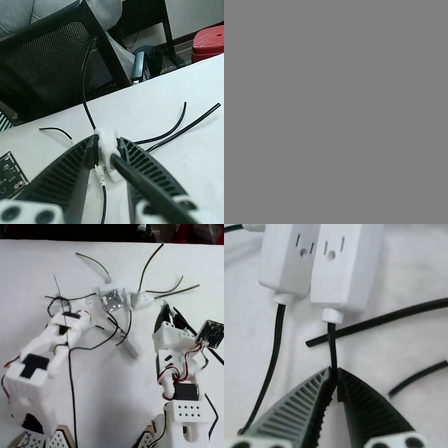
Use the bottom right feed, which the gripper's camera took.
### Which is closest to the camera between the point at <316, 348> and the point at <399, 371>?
Going with the point at <399, 371>.

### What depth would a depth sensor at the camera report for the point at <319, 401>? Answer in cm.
Approximately 10.3 centimetres.

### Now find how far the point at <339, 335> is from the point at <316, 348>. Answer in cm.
That's roughly 2.3 centimetres.

